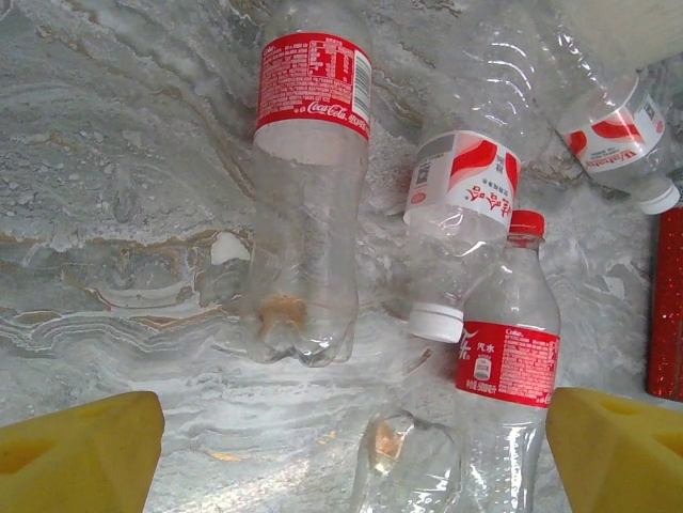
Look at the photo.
Of the spot at pixel <658, 452> and the spot at pixel <99, 372>, which lies nearer to the camera?
spot at pixel <658, 452>
Guess how far the spot at pixel <123, 165> is from the lens. Answer in centimeters. Digits only.
21.5
So how far away from us is the spot at pixel <504, 168> in this picture? Answer in centimeters. Digits only.
25.2
Camera-to-spot at pixel <97, 320> range? Answer in centimeters. Digits only.
20.4
